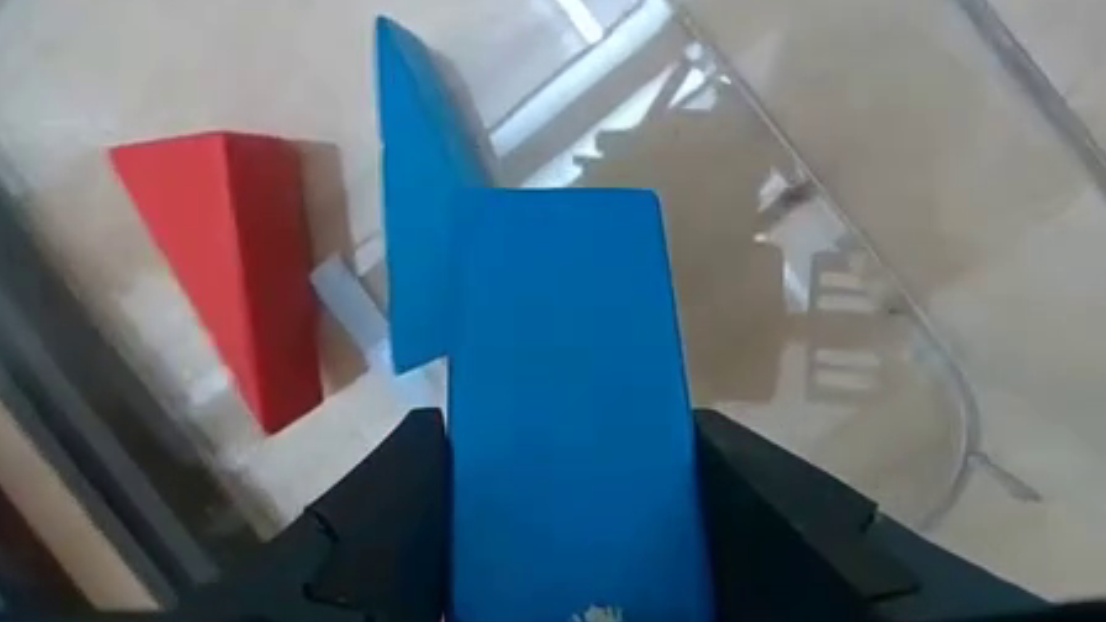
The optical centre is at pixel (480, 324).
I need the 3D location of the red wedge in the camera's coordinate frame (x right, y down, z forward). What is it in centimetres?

(-4.6, -1.1, 15.7)

